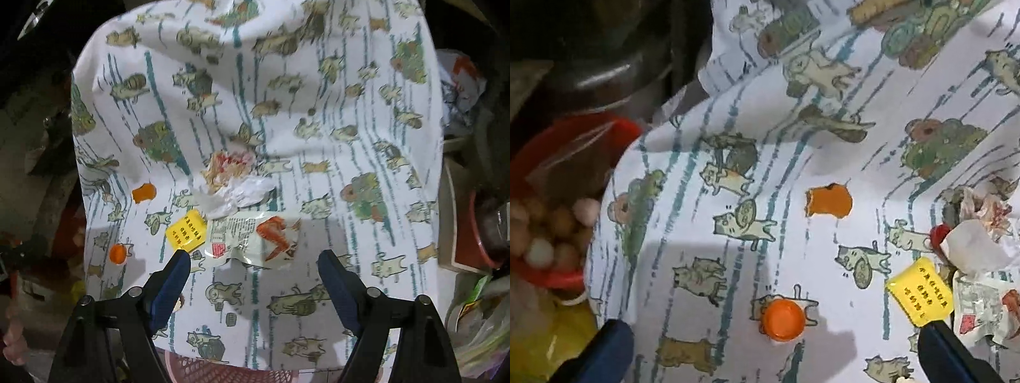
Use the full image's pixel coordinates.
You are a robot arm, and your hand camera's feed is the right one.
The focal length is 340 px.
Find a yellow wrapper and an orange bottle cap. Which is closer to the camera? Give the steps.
Yellow wrapper: at (921, 291), depth ~ 27.3 cm
Orange bottle cap: at (785, 319), depth ~ 23.6 cm
Comparison: 23.6 < 27.3
Closer: orange bottle cap
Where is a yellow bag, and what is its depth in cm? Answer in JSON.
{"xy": [522, 343], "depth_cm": 27.2}
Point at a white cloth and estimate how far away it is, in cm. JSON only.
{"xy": [890, 139], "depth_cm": 24.8}
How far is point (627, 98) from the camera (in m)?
0.42
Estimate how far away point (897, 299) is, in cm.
27.1
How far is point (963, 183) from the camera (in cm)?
30.0
